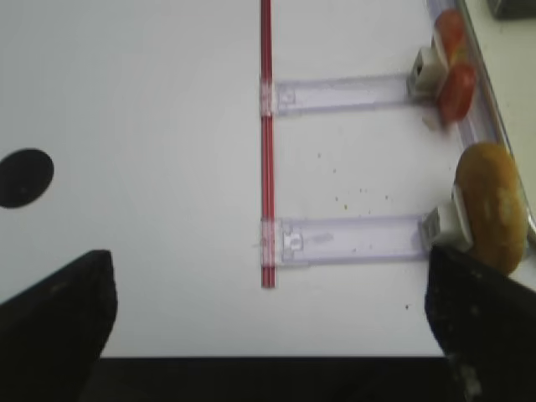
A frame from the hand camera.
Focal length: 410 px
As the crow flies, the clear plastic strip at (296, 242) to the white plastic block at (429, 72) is 172 mm.
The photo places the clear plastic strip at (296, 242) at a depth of 318 mm.
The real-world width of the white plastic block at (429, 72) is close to 27 mm.
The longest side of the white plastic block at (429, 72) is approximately 44 mm.
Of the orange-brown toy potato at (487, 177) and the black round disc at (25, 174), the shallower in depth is the orange-brown toy potato.
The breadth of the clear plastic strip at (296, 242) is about 34 mm.
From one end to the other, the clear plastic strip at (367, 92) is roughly 120 mm.
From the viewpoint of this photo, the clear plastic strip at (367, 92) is 370 mm away.
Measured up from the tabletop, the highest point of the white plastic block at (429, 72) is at 43 mm.
